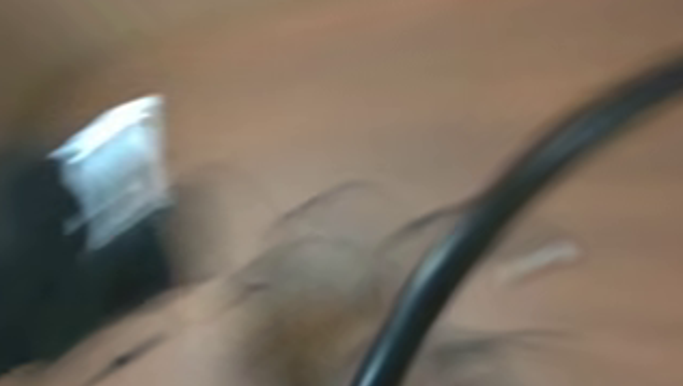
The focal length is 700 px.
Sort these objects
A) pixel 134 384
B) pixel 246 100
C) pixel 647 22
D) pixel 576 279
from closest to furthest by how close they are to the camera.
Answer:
1. pixel 576 279
2. pixel 647 22
3. pixel 134 384
4. pixel 246 100

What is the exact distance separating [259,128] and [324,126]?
0.078 meters

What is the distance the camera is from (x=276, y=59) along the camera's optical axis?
0.742 m

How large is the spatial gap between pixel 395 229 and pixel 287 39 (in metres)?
0.305

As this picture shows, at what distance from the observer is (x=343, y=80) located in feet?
2.181

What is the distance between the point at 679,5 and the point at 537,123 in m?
0.133

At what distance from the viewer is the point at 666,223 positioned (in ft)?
1.421

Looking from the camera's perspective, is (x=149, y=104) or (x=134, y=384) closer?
(x=134, y=384)

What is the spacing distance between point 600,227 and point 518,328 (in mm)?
84

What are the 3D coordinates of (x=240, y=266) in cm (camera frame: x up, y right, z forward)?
(-6.3, -8.7, 59.2)

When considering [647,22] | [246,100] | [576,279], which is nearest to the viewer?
[576,279]

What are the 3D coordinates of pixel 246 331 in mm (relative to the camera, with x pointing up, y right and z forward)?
(-109, -75, 549)

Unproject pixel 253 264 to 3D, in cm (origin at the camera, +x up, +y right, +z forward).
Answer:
(-6.0, -7.5, 58.7)

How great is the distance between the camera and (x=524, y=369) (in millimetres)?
423

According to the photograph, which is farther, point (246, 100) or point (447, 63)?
point (246, 100)

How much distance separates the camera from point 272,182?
632mm

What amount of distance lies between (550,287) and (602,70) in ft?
0.587

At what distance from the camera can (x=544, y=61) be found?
0.556m

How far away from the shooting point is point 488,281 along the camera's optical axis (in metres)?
0.471

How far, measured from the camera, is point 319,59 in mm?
702

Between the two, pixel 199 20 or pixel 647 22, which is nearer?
pixel 647 22

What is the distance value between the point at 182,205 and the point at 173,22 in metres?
0.259

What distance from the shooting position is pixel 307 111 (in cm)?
66.7
